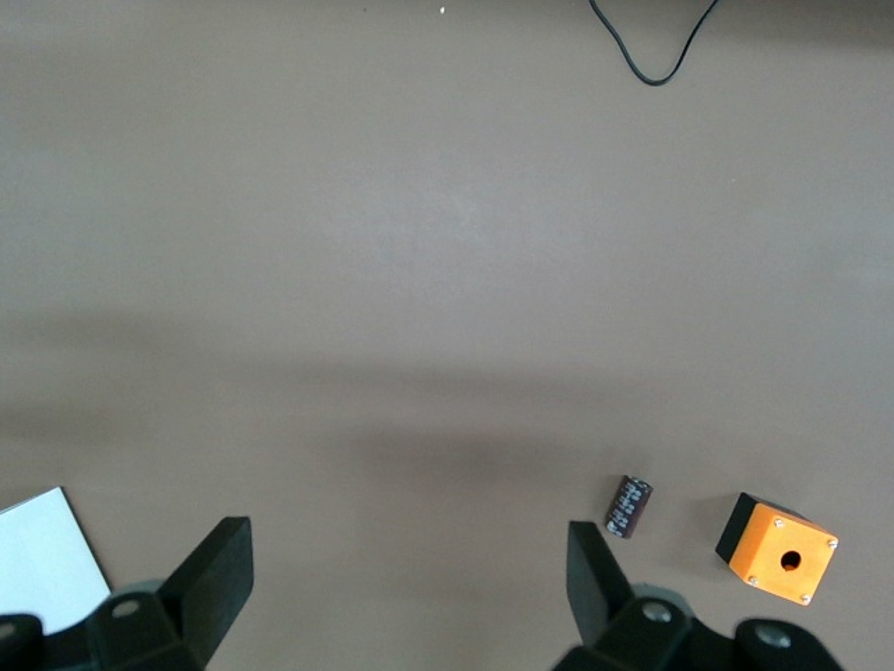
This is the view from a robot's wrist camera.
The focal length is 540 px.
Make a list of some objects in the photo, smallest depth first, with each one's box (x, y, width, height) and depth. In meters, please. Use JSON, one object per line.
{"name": "orange and black box", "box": [715, 493, 123, 112], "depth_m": 0.545}
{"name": "white rectangular board", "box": [0, 488, 109, 147], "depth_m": 0.553}
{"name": "black cylindrical capacitor", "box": [606, 475, 46, 63], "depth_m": 0.576}

